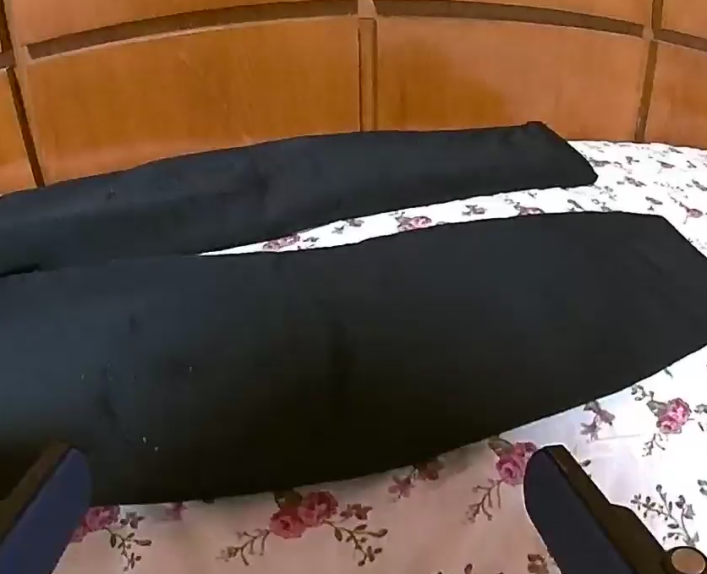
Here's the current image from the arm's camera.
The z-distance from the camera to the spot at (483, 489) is 20.2 cm.
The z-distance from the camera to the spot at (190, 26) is 46.3 cm.
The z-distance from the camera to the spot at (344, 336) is 27.4 cm.
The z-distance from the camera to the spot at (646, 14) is 51.0 cm.
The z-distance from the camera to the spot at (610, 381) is 24.7 cm.
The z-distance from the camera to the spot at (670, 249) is 34.2 cm.
